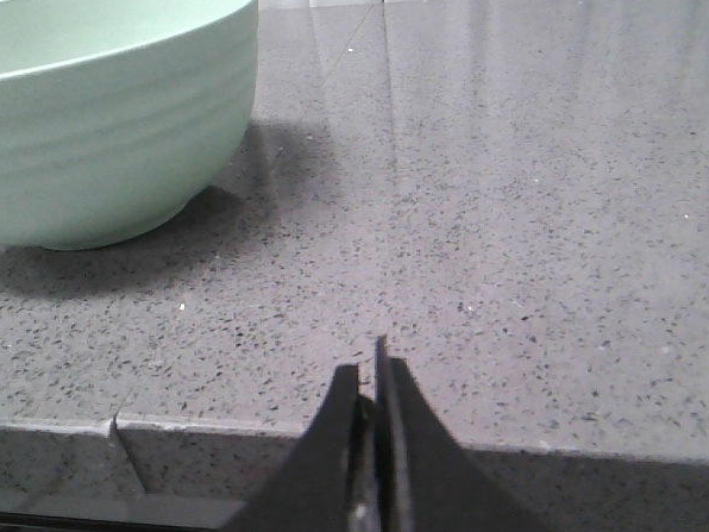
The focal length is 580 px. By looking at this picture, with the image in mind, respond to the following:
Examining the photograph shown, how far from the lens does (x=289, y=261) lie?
0.257 meters

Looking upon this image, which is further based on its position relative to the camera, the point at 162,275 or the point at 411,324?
the point at 162,275

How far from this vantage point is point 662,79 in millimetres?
392

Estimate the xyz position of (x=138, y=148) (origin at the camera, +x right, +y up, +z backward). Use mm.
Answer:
(-82, 45, -224)

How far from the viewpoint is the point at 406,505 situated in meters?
0.069

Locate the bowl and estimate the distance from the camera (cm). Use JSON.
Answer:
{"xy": [105, 107], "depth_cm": 20.5}

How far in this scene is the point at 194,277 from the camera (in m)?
0.254

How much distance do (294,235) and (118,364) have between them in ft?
0.317

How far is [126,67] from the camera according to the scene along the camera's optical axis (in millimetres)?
200

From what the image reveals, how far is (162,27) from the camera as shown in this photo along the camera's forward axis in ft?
1.137

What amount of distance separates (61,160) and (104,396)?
8.5cm

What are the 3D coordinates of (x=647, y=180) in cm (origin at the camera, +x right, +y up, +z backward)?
(14.2, 4.2, -28.3)

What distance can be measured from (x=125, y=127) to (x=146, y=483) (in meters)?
0.125

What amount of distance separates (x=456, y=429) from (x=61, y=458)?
131 mm

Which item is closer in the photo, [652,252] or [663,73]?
[652,252]

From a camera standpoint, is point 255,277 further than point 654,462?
Yes

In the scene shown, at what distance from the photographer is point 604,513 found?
17.5 centimetres

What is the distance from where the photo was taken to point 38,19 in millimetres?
341
